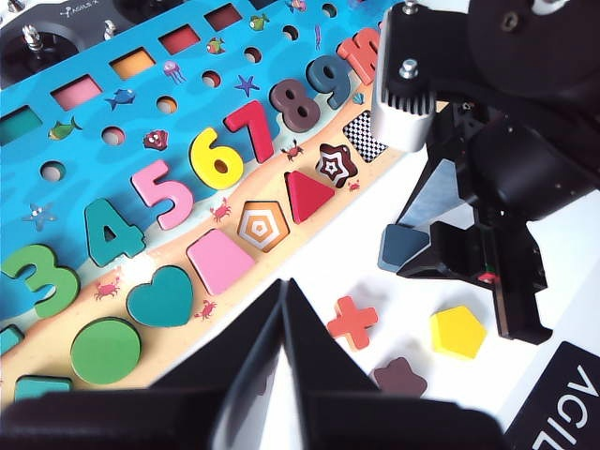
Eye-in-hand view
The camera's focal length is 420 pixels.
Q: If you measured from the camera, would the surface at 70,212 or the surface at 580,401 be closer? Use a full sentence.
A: Comparing the surface at 70,212 and the surface at 580,401, the smaller distance from the camera belongs to the surface at 70,212.
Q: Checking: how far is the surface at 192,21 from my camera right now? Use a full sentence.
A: In camera coordinates, the surface at 192,21 has a depth of 312 millimeters.
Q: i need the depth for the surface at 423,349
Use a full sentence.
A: The distance from the camera to the surface at 423,349 is 303 millimeters.
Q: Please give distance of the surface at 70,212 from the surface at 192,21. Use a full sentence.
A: The distance of the surface at 70,212 from the surface at 192,21 is about 162 millimeters.
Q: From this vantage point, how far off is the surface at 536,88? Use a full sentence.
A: The surface at 536,88 appears at a camera distance of 129 millimeters.
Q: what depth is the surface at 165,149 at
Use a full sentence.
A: From where the picture was taken, the surface at 165,149 is about 286 millimeters away.
